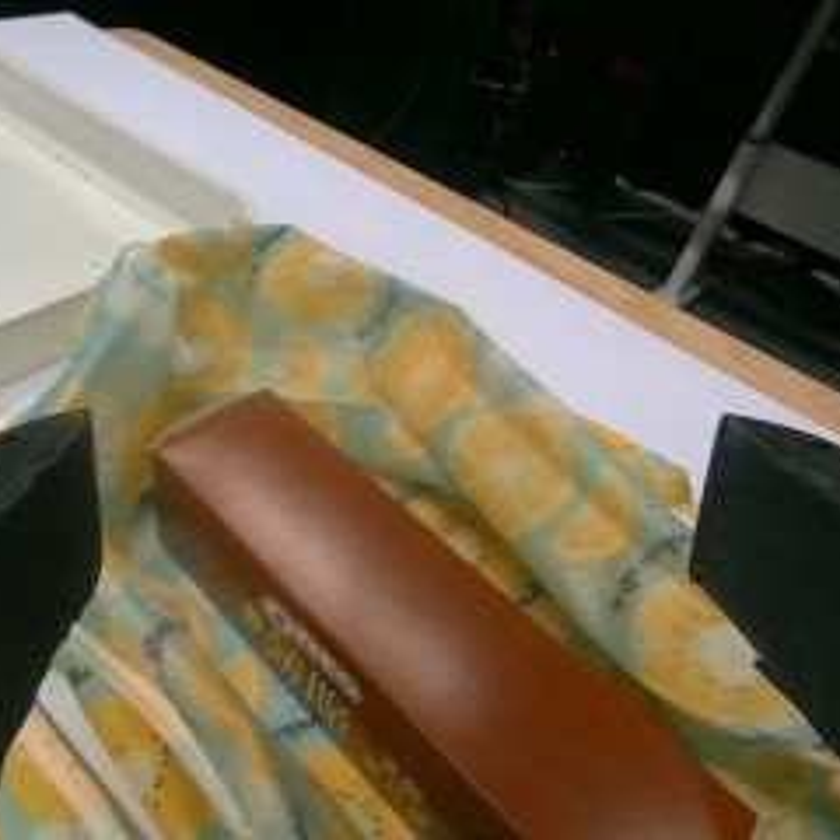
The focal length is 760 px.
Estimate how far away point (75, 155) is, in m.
0.48
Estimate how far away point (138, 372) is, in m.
0.24
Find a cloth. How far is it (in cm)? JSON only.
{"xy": [232, 309], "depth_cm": 32.0}
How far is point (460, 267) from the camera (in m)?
0.46
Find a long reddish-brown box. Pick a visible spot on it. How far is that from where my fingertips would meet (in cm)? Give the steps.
Where the fingertips would meet: pixel (381, 463), depth ≈ 11.2 cm
Long reddish-brown box: pixel (505, 747), depth ≈ 18.5 cm
Ahead = object depth − fingertip depth = 18.5 − 11.2 = 7.3 cm
Right of the fingertips ≈ 3.6 cm
Down from the fingertips ≈ 7.4 cm
Straight-line distance = √(ahead² + right² + down²) = √(7.3² + 3.6² + 7.4²) = 11.0 cm
